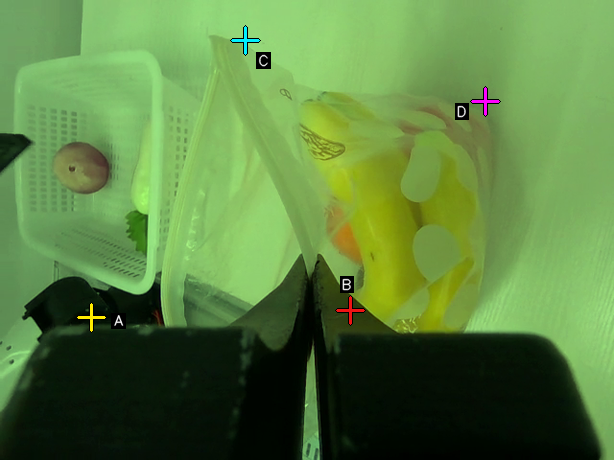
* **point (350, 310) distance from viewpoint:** 3.6 inches.
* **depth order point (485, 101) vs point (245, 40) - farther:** Point (245, 40).
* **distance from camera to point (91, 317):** 17.7 inches.
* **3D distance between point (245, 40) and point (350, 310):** 16.4 inches.
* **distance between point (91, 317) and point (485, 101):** 19.6 inches.
